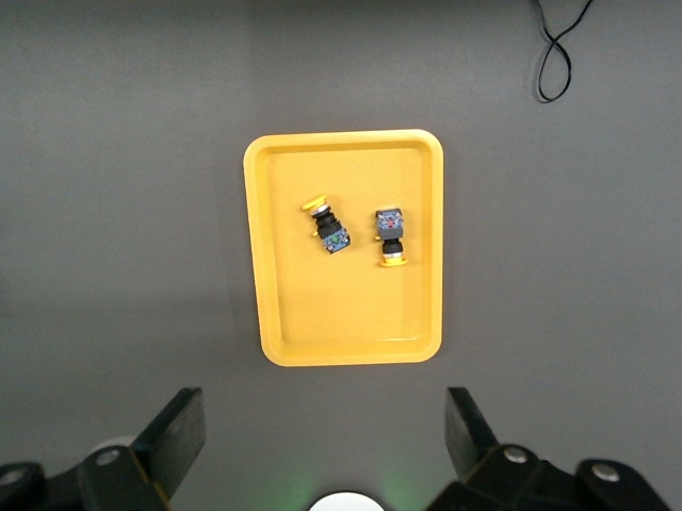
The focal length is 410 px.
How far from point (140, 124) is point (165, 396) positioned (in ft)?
1.389

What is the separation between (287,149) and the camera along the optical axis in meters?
0.559

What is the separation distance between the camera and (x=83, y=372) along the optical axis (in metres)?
0.658

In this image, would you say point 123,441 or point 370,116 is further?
point 123,441

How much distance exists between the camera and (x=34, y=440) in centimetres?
68.8

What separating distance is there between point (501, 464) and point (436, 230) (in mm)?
486

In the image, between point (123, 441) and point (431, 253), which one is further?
point (123, 441)

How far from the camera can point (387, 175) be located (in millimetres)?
579

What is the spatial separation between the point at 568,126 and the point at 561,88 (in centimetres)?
5.1

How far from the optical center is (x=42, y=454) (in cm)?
69.4

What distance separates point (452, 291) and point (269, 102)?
0.376 metres

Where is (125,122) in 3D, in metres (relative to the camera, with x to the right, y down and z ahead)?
(-0.304, -0.187, 0.569)

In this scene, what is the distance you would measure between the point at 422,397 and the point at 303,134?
0.442 m

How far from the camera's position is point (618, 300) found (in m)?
0.616

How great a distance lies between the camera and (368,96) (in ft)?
1.823

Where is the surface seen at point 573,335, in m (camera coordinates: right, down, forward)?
(0.354, 0.121, 0.630)

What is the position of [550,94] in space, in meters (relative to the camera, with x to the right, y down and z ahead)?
(0.278, -0.220, 0.551)

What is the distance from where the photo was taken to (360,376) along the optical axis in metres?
0.652

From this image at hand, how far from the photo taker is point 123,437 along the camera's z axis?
26.93 inches

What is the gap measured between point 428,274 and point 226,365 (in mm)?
347

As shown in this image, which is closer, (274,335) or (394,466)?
(274,335)
